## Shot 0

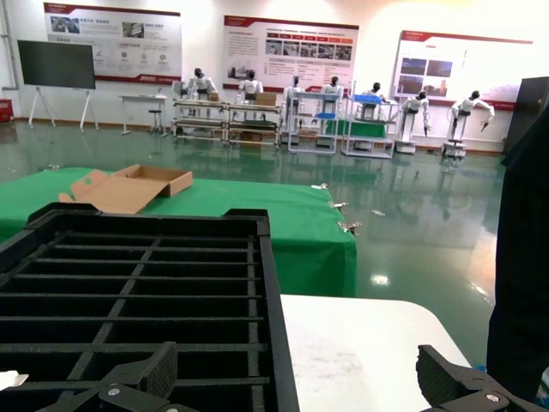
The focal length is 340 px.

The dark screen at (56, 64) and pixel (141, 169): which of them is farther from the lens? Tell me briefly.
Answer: I'd go with the dark screen at (56, 64).
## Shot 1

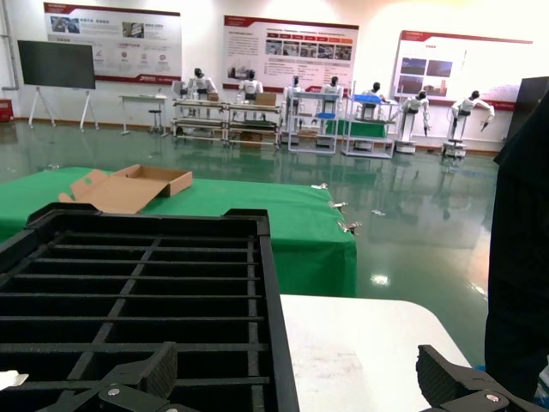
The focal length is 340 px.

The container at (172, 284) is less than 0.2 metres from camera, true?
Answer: no
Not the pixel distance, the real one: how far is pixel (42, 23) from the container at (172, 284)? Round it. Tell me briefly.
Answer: Approximately 9.5 metres.
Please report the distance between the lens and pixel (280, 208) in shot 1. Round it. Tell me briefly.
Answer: Close to 1.2 metres.
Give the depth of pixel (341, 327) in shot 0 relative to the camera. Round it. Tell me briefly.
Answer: It's 0.6 metres away.
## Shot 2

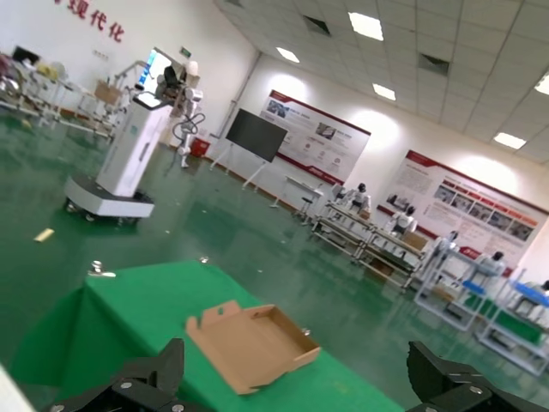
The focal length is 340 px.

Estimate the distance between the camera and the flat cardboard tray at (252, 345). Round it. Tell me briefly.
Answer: Its depth is about 1.0 metres.
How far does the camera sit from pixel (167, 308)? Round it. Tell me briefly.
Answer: That's 1.0 metres.
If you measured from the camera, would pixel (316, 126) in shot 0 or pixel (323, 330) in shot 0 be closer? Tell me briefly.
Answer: Pixel (323, 330) in shot 0 is nearer the lens.
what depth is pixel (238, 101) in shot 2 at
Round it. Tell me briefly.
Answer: Roughly 10.3 metres.
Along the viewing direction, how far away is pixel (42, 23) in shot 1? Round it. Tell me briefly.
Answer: The depth is 7.3 metres.
